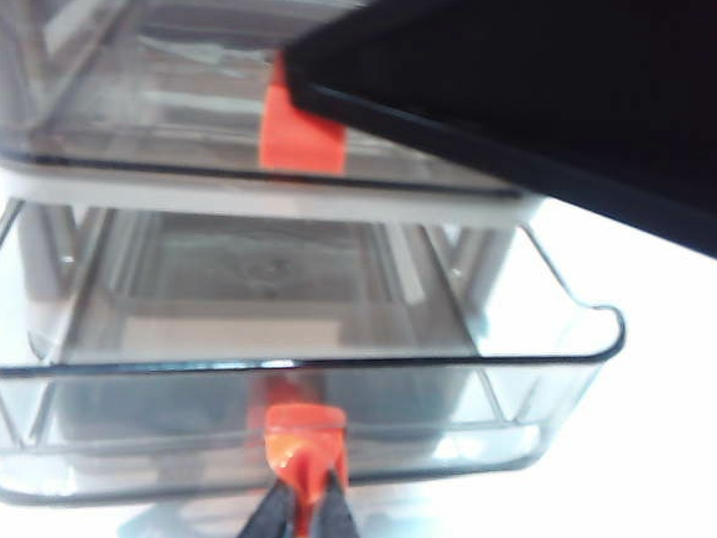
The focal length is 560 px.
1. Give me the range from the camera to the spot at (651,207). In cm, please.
approx. 6.8 centimeters
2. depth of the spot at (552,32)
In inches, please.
approx. 2.9 inches
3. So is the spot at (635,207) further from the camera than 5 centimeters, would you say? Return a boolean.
true
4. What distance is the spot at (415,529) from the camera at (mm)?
approx. 175 millimeters
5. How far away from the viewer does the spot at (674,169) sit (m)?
approx. 0.072 meters
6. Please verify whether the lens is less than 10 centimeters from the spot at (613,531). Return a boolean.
false
